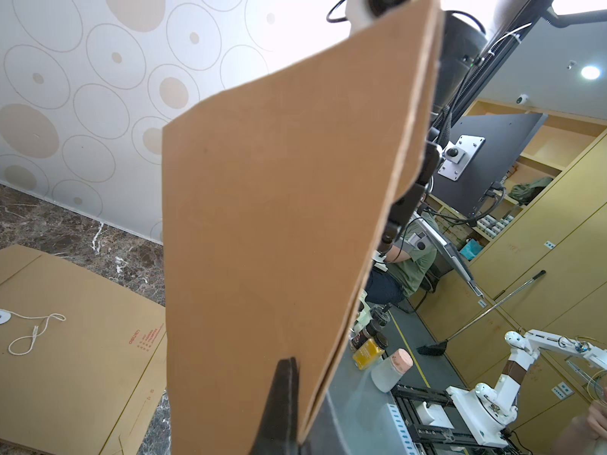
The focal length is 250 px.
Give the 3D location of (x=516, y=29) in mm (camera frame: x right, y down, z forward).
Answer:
(476, -416, 584)

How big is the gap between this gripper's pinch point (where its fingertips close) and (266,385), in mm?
13

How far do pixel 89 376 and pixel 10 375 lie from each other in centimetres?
8.4

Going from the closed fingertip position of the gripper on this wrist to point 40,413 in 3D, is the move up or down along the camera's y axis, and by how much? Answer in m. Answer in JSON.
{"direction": "down", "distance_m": 0.166}

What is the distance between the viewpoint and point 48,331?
1.214 ft

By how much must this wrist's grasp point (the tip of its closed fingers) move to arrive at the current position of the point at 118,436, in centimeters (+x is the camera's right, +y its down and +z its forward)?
(-24.4, 21.1, 23.7)

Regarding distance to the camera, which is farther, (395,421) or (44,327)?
(395,421)

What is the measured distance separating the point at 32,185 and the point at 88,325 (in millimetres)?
413

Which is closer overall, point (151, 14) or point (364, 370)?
point (151, 14)

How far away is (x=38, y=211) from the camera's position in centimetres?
50.7

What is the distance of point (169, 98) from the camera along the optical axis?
55.0 cm

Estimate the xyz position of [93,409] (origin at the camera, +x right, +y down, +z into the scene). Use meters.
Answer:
(-0.286, 0.233, 0.338)

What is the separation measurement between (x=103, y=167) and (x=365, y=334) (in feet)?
2.595

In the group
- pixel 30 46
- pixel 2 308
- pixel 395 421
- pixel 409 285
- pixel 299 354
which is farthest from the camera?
pixel 409 285

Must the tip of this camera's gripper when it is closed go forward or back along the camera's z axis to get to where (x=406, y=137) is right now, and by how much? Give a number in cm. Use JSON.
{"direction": "back", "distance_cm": 3.7}

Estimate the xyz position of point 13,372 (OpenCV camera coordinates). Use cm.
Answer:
(-37.6, 17.5, 31.7)

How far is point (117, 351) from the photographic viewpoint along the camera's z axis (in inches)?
15.95

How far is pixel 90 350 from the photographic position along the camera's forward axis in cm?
38.4

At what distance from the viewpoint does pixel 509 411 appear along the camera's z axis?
75.5 cm

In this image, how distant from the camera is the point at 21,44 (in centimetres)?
46.4

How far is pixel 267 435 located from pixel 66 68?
72.0 centimetres

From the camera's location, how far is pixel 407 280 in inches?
66.55

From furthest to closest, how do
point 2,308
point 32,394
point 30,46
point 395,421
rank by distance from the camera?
point 395,421, point 30,46, point 2,308, point 32,394

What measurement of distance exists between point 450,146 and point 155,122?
0.759 meters

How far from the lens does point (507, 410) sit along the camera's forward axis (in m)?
0.752

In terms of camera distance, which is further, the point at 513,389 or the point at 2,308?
the point at 513,389

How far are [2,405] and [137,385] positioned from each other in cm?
14.2
